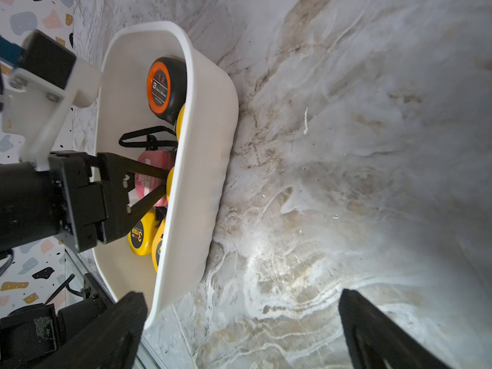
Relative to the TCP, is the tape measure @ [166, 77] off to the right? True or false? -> False
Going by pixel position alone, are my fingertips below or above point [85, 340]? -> Above
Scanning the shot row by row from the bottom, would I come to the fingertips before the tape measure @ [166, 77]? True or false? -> True
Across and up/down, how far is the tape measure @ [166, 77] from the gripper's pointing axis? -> 72 mm left; 84 mm up
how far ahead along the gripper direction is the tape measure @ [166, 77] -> ~147 mm
